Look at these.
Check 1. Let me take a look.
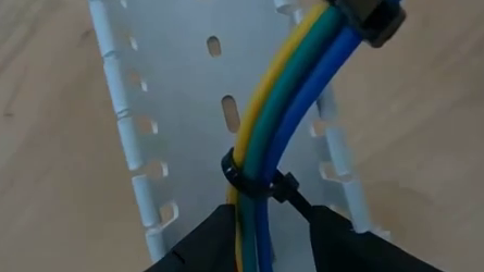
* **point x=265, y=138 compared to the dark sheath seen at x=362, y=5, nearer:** the dark sheath seen at x=362, y=5
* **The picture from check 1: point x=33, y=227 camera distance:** 11.8 centimeters
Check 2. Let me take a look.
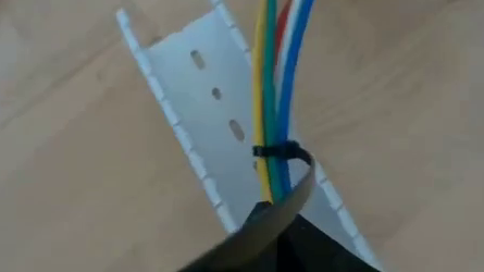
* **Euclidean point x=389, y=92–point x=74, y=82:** 19.3 centimeters
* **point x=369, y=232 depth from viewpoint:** 19.1 centimeters
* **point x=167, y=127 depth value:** 21.6 centimeters
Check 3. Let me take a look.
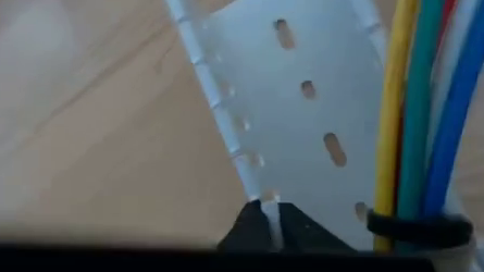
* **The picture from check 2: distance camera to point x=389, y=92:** 20.4 centimeters
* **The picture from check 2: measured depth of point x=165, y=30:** 22.6 centimeters
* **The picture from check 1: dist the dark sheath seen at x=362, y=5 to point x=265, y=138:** 3.7 centimeters
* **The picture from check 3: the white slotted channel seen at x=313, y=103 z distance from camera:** 13.4 centimeters
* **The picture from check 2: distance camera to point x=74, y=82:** 22.6 centimeters
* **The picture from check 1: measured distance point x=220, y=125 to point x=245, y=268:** 4.6 centimeters
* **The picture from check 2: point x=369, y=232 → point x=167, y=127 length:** 13.2 centimeters
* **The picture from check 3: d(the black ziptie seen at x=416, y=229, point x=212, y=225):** 7.9 centimeters
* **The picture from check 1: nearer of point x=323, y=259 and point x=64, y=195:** point x=323, y=259
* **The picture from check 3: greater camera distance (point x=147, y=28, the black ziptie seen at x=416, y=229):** point x=147, y=28
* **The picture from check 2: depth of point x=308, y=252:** 7.2 centimeters
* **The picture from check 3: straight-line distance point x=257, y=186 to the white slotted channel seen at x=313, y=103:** 3.8 centimeters
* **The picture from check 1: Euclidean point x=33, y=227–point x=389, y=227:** 11.9 centimeters
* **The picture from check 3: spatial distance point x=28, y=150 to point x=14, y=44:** 5.5 centimeters
